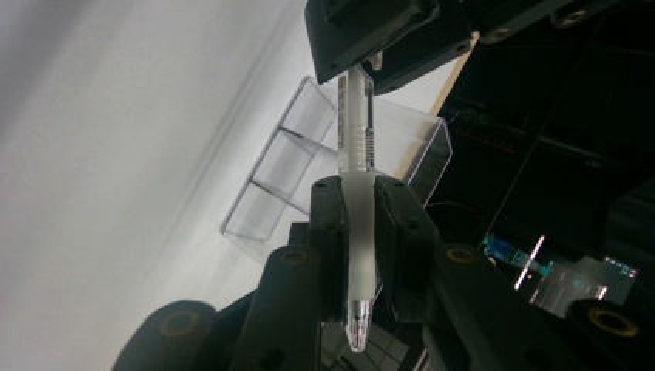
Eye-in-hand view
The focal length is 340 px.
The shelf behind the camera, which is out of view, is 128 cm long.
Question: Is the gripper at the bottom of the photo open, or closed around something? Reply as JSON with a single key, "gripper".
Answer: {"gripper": "closed around something"}

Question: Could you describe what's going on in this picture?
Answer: Black robotic jaws hold a slim, translucent white pen with a clear barrel and a shiny pointed tip. Behind it, a clear plastic box with dividers rests on a pale surface. The right side of the view is mostly dark, with a few bright lights or screens in the background.

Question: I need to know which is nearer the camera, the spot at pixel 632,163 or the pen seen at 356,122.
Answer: The pen seen at 356,122

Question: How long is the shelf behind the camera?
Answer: The shelf behind the camera is 128 cm long.

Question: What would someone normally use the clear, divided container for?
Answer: Storing and sorting small items

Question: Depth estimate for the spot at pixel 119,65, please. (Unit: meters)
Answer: 0.139 m

